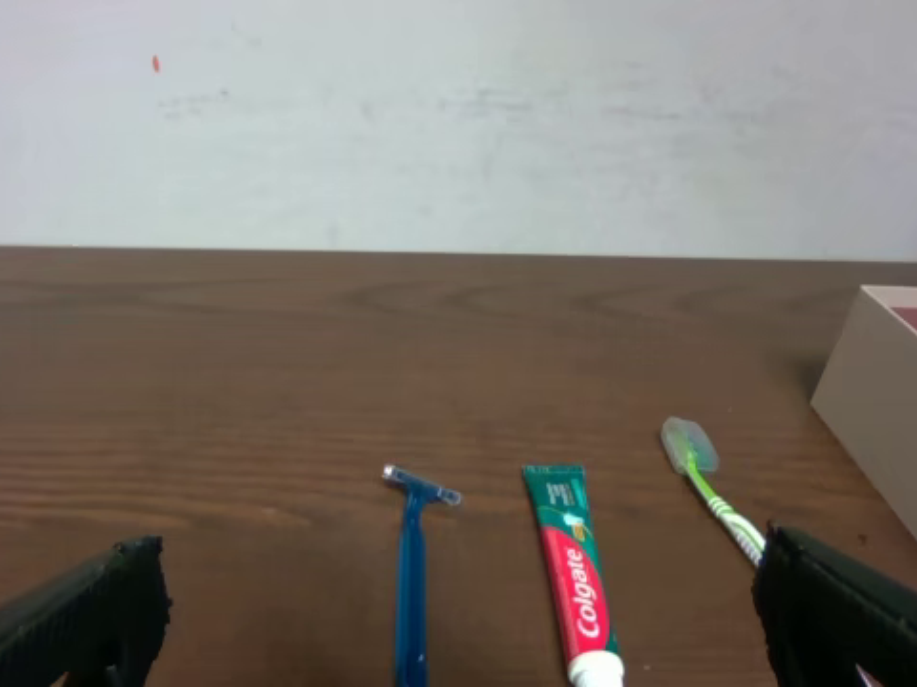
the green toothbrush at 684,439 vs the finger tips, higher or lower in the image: higher
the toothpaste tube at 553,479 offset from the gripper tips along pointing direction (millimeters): 203
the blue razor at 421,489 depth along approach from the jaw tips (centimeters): 19.9
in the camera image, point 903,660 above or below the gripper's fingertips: below
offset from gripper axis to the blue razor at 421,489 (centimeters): 1.4 to the left / 14.8 down
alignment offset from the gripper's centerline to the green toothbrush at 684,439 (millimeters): 143 to the right / 143 down
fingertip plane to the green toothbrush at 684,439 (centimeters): 24.0
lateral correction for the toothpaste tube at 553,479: right
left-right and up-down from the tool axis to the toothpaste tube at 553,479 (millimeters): 58 to the right / 145 down
